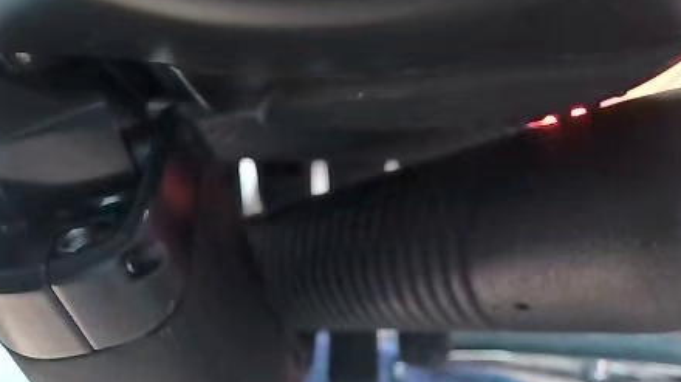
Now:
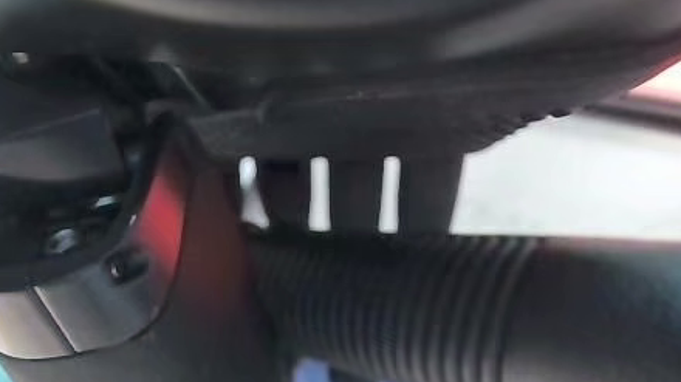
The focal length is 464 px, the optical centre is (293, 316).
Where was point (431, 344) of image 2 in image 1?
moved
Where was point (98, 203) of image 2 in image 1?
on the gripper
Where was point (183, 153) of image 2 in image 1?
on the gripper
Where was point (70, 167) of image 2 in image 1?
on the gripper
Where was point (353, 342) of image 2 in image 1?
on the gripper
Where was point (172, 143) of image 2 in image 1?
on the gripper
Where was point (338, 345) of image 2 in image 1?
on the gripper
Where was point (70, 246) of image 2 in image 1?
on the gripper
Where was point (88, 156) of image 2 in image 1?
on the gripper
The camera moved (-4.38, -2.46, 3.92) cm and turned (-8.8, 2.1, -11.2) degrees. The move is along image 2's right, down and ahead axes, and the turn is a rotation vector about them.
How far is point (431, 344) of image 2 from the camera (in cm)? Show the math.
Same point in image 1: it moved, so can't triangulate
Depth by eye: about 7.2 cm
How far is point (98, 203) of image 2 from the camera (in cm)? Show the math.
Same point in image 1: it moves with the camera, so can't triangulate
Depth by eye: about 6.5 cm
